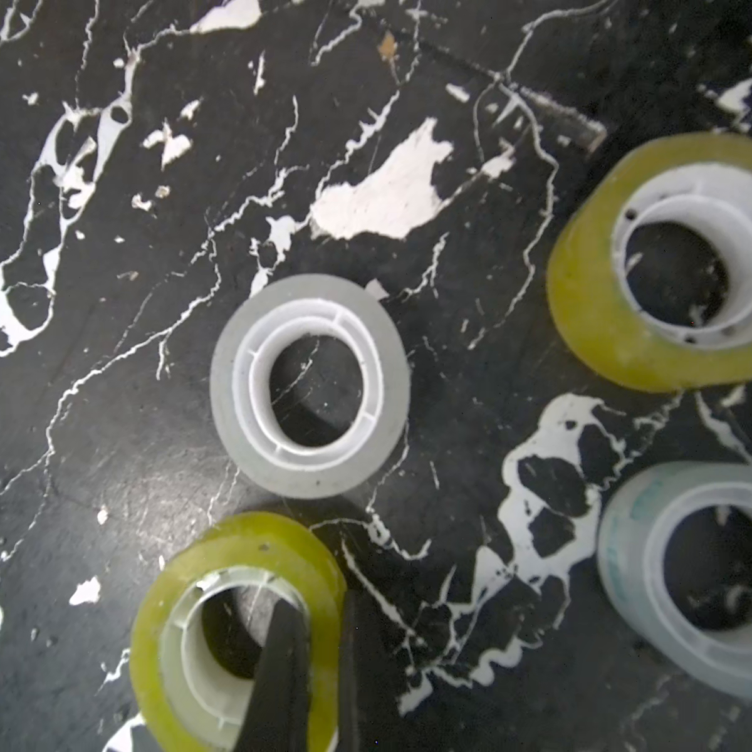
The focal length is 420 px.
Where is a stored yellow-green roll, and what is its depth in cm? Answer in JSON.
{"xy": [715, 183], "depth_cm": 9.0}
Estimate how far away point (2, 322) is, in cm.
13.0
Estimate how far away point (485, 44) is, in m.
0.117
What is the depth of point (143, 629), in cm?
9.5
